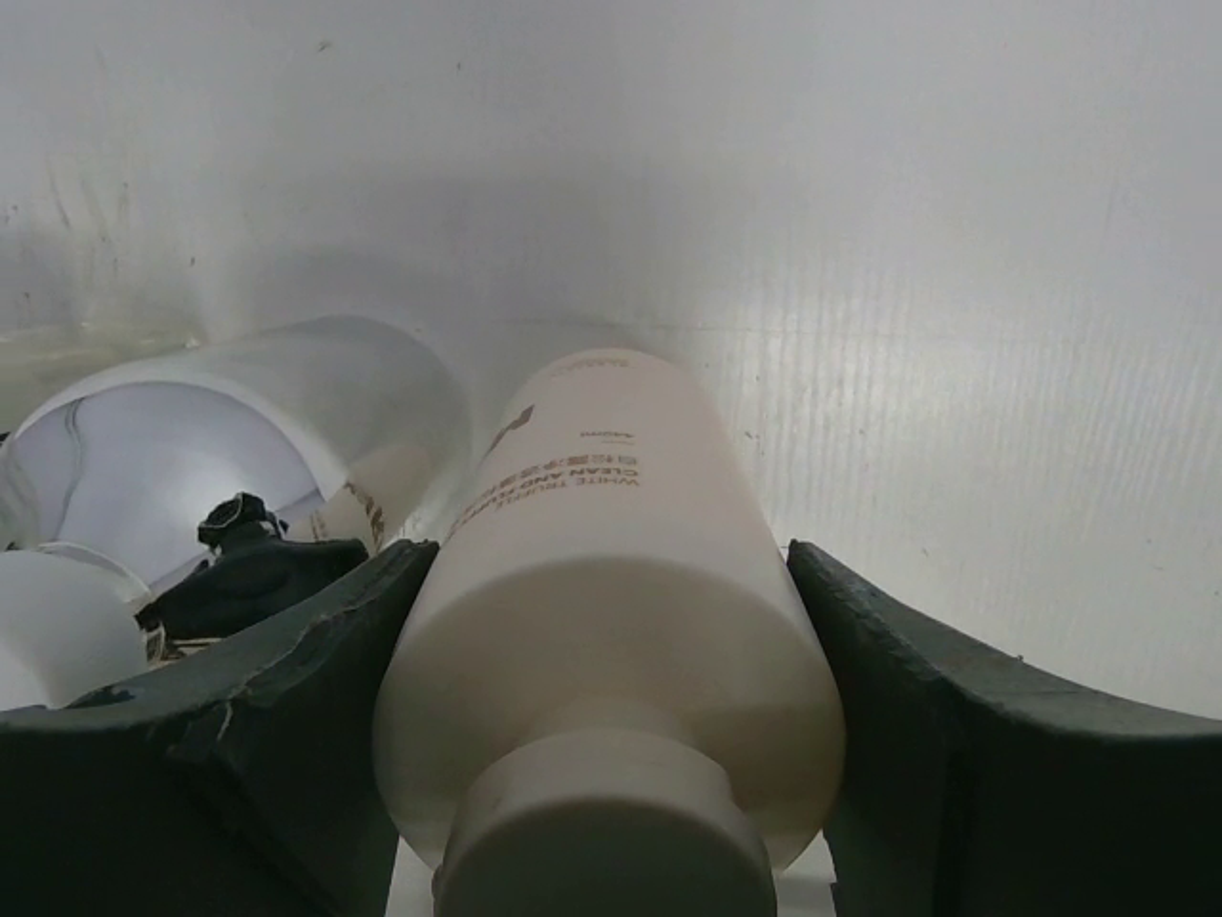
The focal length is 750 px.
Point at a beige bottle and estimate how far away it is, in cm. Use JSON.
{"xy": [608, 726], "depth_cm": 8.9}
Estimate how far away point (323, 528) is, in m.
0.143
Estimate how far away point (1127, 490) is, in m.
0.252
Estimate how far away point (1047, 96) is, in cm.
21.9
